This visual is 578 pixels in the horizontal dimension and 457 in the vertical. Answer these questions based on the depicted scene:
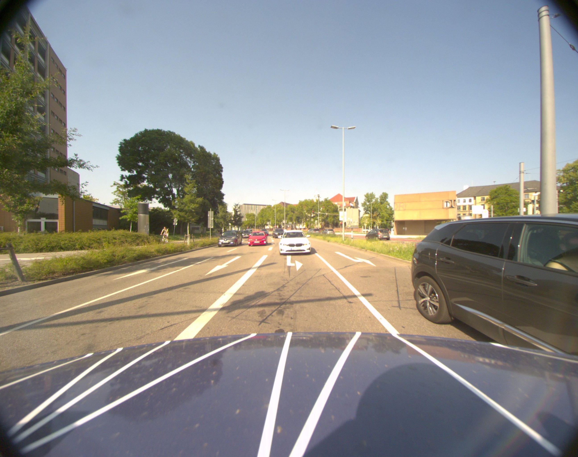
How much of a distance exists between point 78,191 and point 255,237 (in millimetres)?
12948

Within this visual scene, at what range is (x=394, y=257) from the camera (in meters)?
9.59

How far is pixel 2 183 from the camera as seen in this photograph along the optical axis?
537cm

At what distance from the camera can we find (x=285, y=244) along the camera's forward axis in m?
11.9

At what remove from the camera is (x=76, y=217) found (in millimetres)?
21736

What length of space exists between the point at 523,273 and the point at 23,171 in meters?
11.6

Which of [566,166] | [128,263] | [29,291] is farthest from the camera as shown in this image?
[566,166]

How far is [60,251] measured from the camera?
46.8ft

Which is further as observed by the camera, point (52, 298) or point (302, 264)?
point (302, 264)

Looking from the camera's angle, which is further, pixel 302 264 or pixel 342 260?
pixel 342 260

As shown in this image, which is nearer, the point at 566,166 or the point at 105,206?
the point at 105,206

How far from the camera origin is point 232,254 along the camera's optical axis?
14189 millimetres

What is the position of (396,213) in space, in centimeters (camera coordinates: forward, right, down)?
(3755, 1969, -316)

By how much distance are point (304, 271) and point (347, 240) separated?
48.2 feet

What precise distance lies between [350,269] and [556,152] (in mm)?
6325

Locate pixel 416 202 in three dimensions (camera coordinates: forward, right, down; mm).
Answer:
(36101, 22431, -5102)

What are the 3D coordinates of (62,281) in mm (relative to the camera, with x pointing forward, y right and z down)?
(6998, -7861, 1742)

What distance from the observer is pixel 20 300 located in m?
5.41

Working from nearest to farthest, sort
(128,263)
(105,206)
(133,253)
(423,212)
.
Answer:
(128,263) → (133,253) → (105,206) → (423,212)

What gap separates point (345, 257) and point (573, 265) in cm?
896

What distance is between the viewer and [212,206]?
40.9m

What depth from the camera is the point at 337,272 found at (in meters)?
7.58

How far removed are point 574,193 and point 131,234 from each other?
95.7 m
